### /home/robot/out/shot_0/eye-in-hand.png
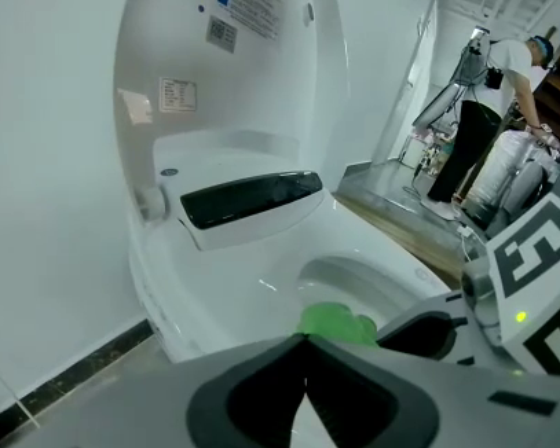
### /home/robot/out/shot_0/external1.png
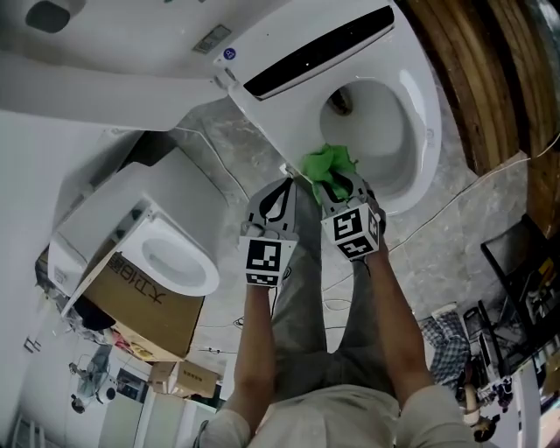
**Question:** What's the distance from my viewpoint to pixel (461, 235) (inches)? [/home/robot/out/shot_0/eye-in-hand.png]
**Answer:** 40.6

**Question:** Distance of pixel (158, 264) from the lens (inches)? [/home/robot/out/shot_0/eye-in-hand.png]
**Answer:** 7.4

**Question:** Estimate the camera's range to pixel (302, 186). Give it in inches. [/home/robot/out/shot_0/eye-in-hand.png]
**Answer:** 13.7

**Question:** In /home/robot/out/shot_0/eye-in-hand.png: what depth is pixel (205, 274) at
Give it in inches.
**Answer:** 7.5

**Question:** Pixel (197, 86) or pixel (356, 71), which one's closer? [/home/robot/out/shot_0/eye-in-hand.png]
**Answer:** pixel (197, 86)

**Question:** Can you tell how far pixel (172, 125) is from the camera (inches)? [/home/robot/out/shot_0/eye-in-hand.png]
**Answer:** 8.6

